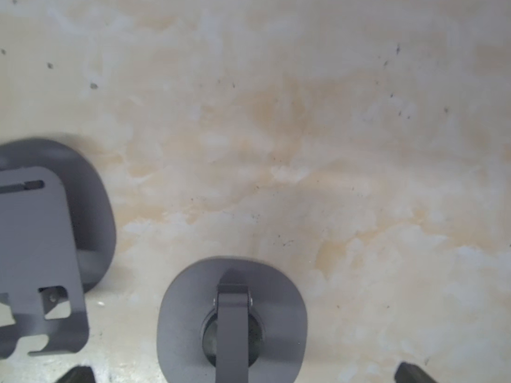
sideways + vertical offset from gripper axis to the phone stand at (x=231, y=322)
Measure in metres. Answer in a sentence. To line the gripper up with the phone stand at (x=231, y=322) in its own frame, it should move 0.009 meters left and 0.032 meters down.
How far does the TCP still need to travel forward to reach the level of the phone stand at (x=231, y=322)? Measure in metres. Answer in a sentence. Along the tool axis, the phone stand at (x=231, y=322) sits beyond the tool tip by 0.047 meters.
